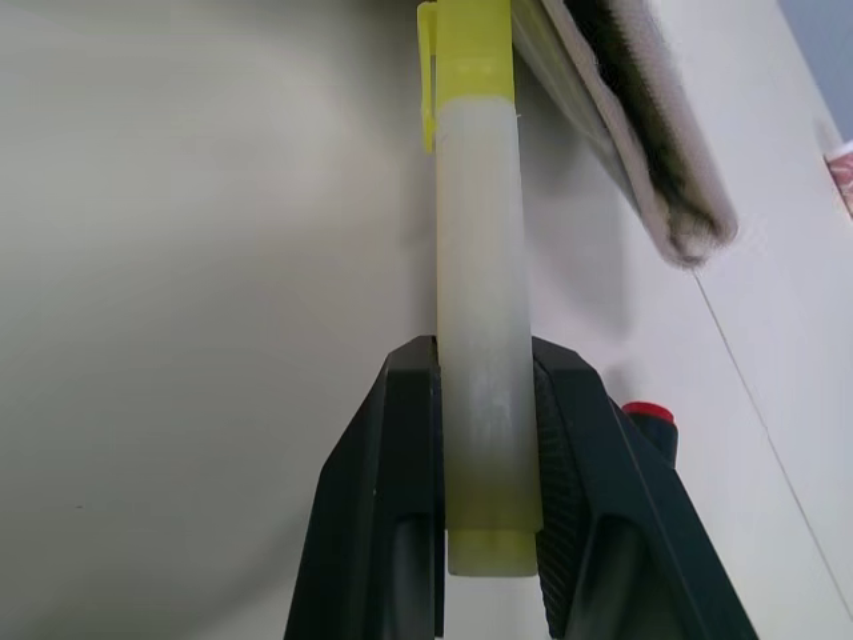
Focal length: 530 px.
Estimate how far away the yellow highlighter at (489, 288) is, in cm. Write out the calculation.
Physical span: about 1.5 cm
Endpoints: (436, 291), (527, 286)
Apparent span = sqrt((527 - 436)^2 + (291 - 286)^2) = 91 px
Distance from the camera = focal length * physical span / apparent span = 530 * 1.5 / 91 = 8.7 cm
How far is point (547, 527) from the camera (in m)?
0.070
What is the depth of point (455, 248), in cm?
8.6
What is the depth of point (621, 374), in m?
0.186
